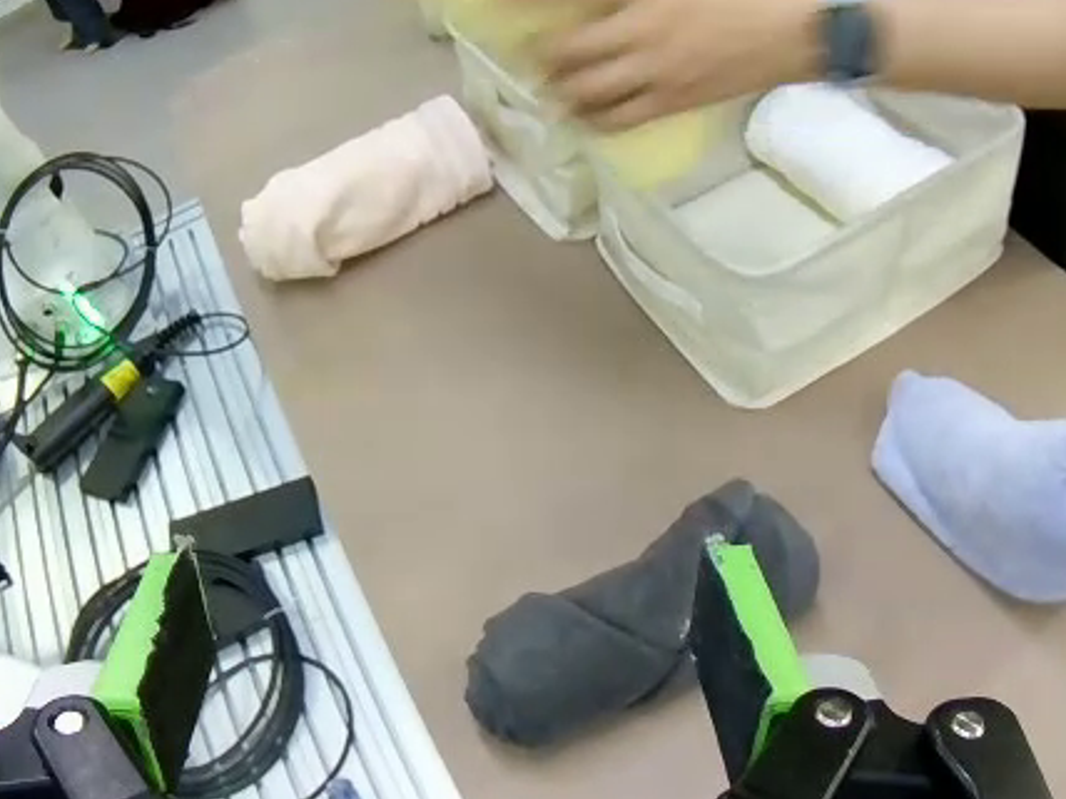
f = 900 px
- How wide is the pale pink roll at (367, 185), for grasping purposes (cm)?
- 9.4 cm
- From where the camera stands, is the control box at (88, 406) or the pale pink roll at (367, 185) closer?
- the pale pink roll
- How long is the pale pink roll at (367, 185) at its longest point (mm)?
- 235 mm
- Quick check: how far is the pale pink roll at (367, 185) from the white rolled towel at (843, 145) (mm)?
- 400 mm
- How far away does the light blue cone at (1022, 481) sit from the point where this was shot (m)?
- 0.411 m
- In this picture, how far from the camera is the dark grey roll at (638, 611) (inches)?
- 18.2 in
